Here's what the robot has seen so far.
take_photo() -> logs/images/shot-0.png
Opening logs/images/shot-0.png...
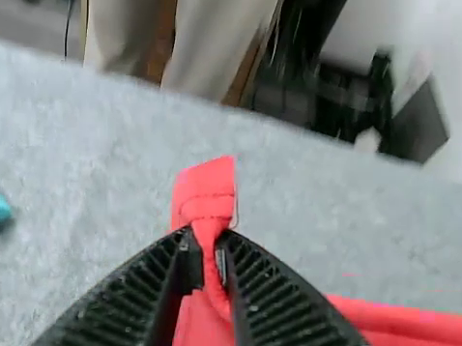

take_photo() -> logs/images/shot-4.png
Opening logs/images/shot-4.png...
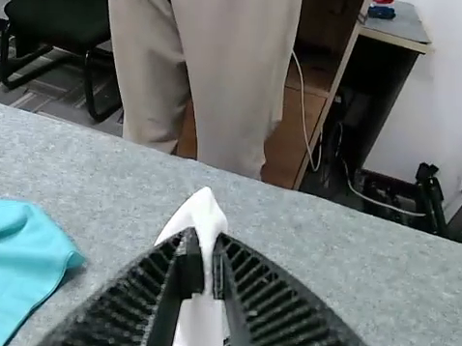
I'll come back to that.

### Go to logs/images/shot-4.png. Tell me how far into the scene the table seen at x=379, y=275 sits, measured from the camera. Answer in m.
0.50

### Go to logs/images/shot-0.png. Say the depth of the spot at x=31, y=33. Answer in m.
1.49

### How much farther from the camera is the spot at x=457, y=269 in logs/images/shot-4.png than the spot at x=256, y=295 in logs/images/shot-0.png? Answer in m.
0.43

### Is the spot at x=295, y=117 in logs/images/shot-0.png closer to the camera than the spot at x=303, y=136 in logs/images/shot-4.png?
Nope.

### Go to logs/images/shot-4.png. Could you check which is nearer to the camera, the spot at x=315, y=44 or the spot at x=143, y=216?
spot at x=143, y=216

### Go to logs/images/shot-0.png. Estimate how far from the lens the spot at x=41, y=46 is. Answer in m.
1.46

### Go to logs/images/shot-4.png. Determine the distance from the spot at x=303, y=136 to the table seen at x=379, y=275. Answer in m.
0.61

